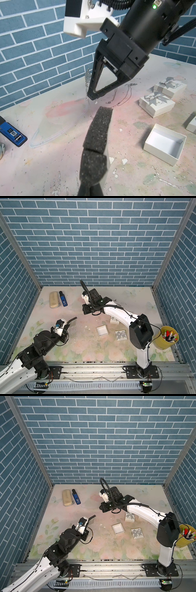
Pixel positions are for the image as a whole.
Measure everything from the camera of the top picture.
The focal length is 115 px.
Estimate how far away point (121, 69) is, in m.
0.146
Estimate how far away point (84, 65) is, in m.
0.651
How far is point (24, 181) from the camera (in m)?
0.280
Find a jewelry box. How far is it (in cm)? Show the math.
Position in the image: (164, 142)
Opposite edges: (158, 158), (170, 129)
Span in the image = √((170 − 158)² + (158 − 129)²) = 31 px
Physical span ≈ 7.9 cm
Distance from the camera = focal length × physical span / span in the image = 115 × 7.9 / 31 = 29.3 cm
